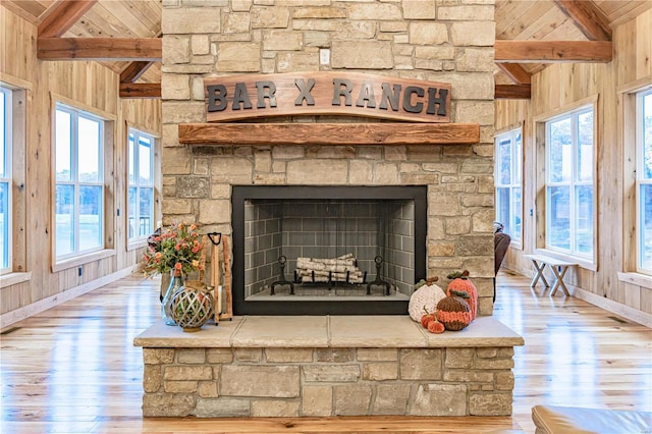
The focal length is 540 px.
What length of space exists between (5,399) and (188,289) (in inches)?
49.5

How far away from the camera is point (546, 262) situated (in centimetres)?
652

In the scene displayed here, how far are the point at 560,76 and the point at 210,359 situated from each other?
579 centimetres

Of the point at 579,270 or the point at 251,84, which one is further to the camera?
the point at 579,270

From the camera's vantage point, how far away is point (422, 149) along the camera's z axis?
11.6 ft

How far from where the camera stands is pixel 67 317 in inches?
209

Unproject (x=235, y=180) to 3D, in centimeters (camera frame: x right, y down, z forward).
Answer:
(-59, -23, 351)

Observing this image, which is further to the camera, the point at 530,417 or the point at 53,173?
the point at 53,173

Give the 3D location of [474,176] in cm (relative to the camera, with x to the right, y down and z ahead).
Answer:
(97, -26, 355)

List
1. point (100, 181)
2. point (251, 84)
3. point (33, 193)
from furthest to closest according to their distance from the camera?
point (100, 181)
point (33, 193)
point (251, 84)

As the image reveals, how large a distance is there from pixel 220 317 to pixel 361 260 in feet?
3.80

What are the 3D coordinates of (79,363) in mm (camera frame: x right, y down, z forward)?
(-1749, 1039, 3850)

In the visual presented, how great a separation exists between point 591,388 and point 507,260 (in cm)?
566

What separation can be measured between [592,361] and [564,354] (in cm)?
21

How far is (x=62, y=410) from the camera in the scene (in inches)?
119

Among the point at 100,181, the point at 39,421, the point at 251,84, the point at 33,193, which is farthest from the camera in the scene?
the point at 100,181

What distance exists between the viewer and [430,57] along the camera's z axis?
11.6 feet

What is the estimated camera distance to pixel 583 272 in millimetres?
6363

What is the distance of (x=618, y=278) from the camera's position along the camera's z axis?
5555 millimetres

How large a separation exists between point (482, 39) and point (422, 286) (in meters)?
1.66

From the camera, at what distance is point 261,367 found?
2.99 metres

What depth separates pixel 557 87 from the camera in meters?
6.87

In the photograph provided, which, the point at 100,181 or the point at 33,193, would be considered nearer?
the point at 33,193
